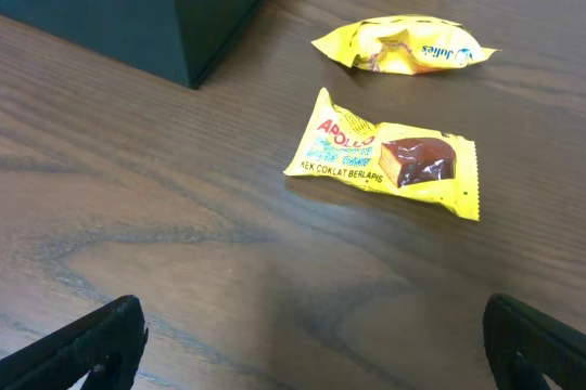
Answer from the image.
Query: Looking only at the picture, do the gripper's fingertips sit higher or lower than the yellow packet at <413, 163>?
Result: lower
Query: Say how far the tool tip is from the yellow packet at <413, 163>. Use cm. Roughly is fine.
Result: 13 cm
